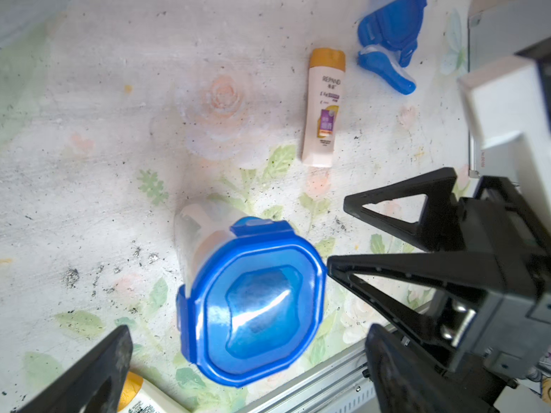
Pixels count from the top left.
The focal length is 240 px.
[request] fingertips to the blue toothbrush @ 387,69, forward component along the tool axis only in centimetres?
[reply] 28.3
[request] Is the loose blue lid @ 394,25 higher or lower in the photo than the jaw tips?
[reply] higher
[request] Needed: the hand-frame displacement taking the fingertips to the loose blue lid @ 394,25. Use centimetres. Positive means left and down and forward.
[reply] [-18.2, -14.3, +30.3]
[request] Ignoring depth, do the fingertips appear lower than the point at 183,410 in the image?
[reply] no
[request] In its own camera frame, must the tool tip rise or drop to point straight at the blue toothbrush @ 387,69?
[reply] up
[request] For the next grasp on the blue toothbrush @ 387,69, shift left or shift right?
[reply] right
